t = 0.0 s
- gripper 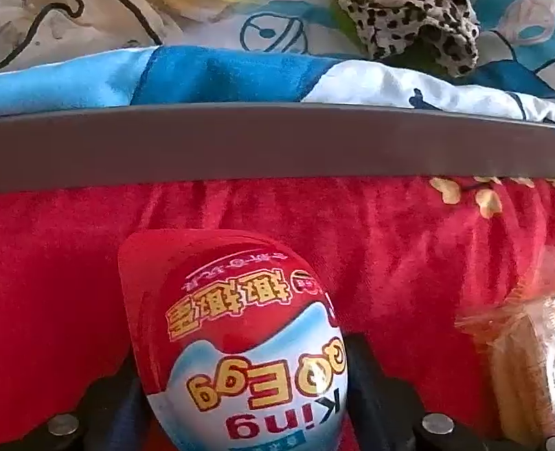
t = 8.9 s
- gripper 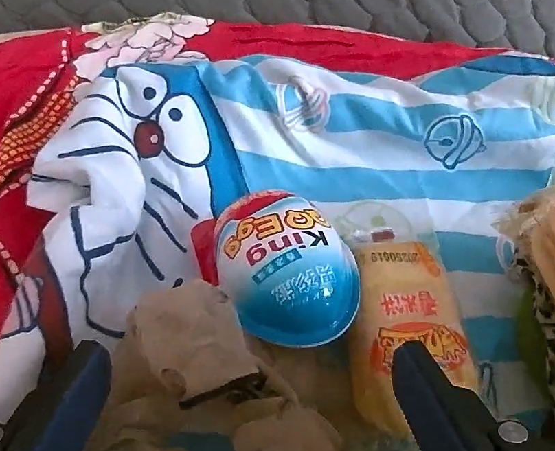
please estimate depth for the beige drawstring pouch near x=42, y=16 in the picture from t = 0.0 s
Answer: 117 millimetres
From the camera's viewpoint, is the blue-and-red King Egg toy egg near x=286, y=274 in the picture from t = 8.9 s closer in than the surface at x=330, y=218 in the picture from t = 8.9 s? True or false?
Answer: True
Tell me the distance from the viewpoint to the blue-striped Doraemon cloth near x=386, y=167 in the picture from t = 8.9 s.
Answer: 217 millimetres
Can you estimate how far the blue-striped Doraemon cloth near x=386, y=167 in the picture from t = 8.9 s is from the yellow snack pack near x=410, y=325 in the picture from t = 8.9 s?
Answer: 105 millimetres
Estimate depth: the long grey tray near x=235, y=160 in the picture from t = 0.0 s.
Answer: 136 millimetres
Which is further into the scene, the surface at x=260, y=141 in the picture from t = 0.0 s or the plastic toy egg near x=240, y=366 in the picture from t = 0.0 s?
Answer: The surface at x=260, y=141 in the picture from t = 0.0 s
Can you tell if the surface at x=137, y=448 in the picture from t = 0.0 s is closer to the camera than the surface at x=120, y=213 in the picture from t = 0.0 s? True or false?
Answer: True
